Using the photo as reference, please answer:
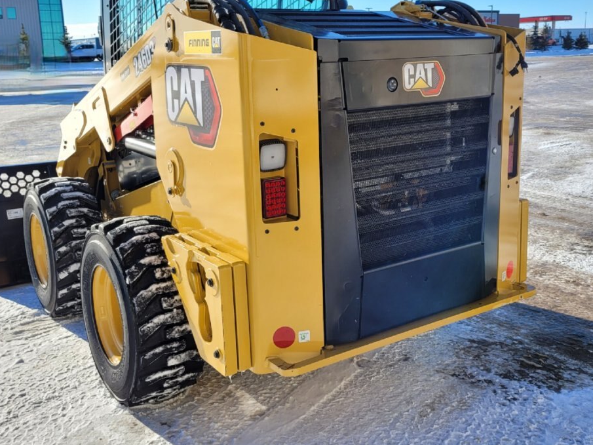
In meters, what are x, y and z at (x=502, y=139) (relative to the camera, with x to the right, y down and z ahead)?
(1.10, -0.44, 3.62)

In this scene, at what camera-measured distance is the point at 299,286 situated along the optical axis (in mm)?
3050

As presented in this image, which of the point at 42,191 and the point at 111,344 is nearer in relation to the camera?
the point at 111,344

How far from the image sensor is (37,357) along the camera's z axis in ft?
13.6

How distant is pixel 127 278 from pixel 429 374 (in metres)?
1.71

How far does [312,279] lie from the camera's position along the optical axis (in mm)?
3075

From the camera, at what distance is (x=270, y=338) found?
303 cm

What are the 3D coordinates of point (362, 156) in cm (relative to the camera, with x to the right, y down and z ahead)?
(30, -30, 316)

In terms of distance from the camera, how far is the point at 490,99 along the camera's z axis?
3.52 metres

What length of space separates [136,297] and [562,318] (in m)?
2.81

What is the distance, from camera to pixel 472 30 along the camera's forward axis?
12.0 ft

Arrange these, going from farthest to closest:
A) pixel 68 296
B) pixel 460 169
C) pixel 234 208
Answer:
pixel 68 296 → pixel 460 169 → pixel 234 208

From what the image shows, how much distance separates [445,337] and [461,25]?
1874 millimetres

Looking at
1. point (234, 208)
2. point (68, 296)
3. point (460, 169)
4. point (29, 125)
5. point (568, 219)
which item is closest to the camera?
point (234, 208)

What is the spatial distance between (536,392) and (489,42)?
5.91 feet

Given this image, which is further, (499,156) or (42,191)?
(42,191)

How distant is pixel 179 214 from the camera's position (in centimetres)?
350

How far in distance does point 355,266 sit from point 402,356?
1016 millimetres

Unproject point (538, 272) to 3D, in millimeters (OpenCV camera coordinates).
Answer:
(1883, 391, 5354)

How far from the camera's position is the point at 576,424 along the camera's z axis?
10.7 feet

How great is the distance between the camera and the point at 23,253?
546 cm

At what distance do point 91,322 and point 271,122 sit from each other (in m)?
1.67

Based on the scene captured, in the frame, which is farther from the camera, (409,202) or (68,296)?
(68,296)
